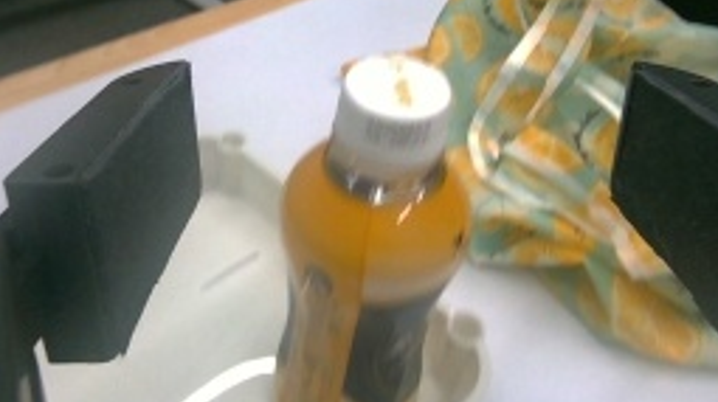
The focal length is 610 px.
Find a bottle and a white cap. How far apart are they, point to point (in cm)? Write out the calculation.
Bottle: at (375, 201), depth ≈ 17.6 cm
White cap: at (395, 94), depth ≈ 17.4 cm
Offset in the image plane ≈ 3.1 cm
Depth offset = 17.6 - 17.4 = 0.2 cm
Total distance = √(offset in the image plane² + depth offset²) = √(3.1² + 0.2²) = 3.1 cm
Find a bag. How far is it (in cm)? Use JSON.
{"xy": [550, 23], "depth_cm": 35.7}
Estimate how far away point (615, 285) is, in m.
0.29
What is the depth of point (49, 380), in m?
0.26
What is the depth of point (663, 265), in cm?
29.2
